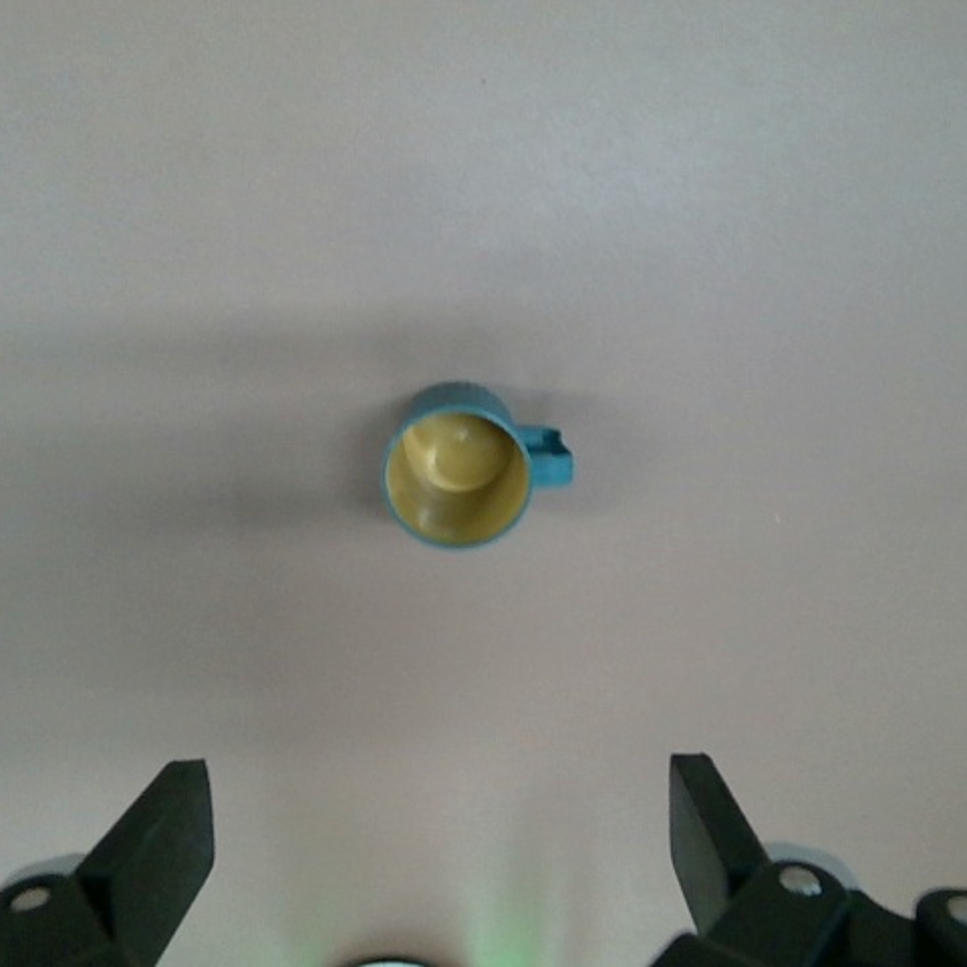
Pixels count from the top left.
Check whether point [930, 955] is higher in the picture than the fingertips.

No.

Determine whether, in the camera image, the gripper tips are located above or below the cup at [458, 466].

Below.

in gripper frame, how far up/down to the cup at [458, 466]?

3.3 centimetres up.

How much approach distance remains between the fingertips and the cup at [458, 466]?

34.7 centimetres.

